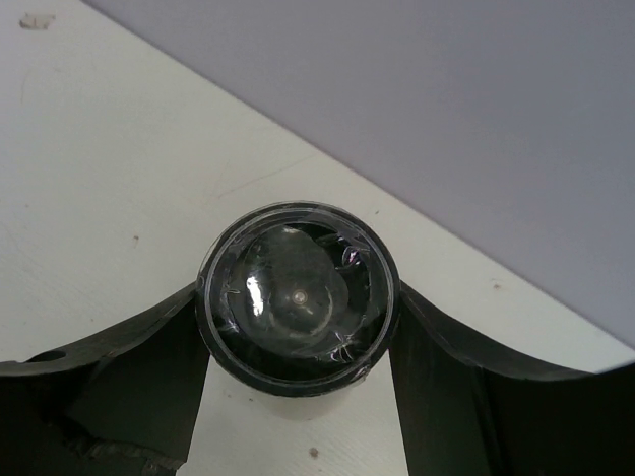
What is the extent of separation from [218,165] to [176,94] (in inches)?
3.63

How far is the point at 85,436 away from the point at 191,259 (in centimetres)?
25.8

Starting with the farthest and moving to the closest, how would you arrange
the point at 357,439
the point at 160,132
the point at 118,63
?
the point at 118,63
the point at 160,132
the point at 357,439

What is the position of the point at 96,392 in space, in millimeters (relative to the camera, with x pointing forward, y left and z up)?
(67, 38, -26)

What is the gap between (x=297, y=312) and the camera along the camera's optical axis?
0.116m

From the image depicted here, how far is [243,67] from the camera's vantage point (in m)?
0.360

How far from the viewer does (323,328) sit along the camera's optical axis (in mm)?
115

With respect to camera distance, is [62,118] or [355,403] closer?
[355,403]

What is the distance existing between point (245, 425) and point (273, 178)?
0.204 m

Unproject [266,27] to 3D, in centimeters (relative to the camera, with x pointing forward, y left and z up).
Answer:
(31.3, 4.0, 16.5)

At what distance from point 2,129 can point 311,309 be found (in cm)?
36.4

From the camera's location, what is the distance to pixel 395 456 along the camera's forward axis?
275 millimetres

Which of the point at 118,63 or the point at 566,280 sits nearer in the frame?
the point at 566,280

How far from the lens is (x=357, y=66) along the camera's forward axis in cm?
29.4

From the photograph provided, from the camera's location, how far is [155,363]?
91 mm

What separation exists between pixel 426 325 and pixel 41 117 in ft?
1.281

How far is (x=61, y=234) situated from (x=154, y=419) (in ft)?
0.893

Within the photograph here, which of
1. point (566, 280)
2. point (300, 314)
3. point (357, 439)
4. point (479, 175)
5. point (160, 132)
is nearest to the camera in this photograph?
point (300, 314)

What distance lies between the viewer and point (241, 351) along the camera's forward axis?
11.1 cm

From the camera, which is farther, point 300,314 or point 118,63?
point 118,63

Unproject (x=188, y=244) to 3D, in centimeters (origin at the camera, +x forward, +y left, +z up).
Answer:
(31.9, 10.4, -0.5)

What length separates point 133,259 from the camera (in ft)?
1.006

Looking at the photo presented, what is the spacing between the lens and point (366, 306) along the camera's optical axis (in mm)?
118
